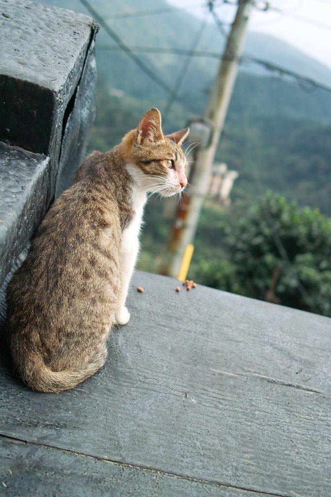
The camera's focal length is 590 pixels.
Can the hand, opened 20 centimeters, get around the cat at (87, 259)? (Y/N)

Y

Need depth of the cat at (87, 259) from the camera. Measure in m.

Maybe 0.779 meters.

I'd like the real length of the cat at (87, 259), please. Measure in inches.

Roughly 16.1 inches.

